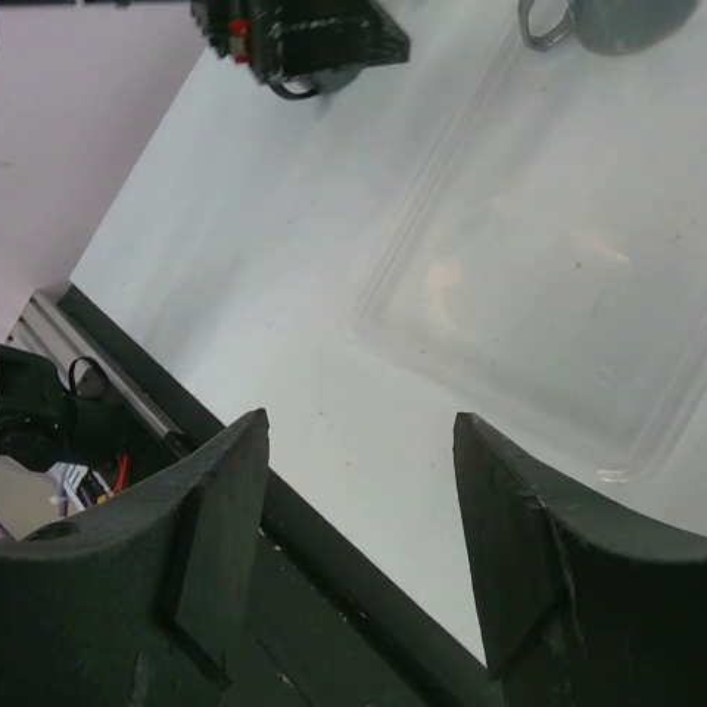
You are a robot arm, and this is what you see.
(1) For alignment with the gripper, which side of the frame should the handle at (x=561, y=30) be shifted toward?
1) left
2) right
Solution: 1
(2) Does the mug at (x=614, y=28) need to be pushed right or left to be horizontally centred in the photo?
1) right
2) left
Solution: 2
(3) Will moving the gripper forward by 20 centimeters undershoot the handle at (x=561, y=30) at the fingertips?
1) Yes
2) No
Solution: 1
